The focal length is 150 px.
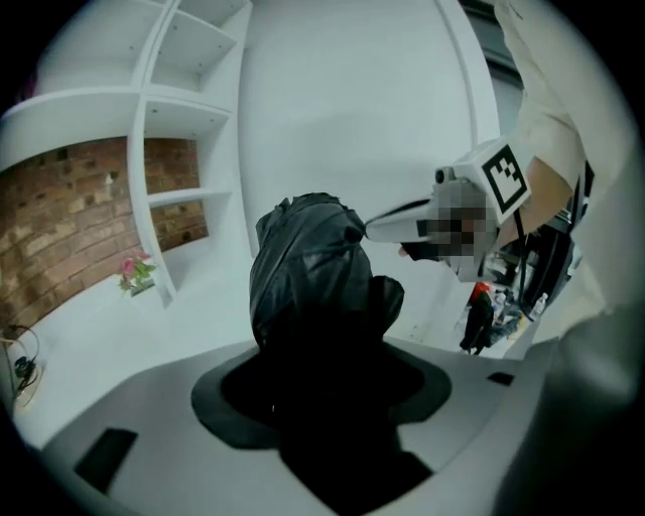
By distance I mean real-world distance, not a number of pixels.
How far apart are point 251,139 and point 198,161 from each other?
0.254 metres

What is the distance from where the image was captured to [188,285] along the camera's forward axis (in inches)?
14.21

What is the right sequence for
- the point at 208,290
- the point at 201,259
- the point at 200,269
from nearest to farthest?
1. the point at 208,290
2. the point at 200,269
3. the point at 201,259

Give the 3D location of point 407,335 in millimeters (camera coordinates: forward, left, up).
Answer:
(353, -224, -202)

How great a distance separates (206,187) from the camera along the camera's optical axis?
484 millimetres

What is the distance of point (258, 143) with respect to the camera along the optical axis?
546 millimetres

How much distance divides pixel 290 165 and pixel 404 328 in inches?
26.79

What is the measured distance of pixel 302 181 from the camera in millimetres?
555

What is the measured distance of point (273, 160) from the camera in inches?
21.97

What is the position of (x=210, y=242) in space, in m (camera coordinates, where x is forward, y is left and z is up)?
(0.590, 0.509, 0.078)

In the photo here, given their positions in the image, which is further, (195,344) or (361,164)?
(361,164)

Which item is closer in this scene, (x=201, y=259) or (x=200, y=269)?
(x=200, y=269)

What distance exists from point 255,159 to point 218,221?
12.72 inches

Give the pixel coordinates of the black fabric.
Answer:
[307, 273]

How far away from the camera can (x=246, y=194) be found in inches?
26.38

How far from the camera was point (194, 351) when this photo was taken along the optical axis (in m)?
0.197

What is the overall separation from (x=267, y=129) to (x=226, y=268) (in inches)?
23.29

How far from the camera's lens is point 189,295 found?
1.074 ft
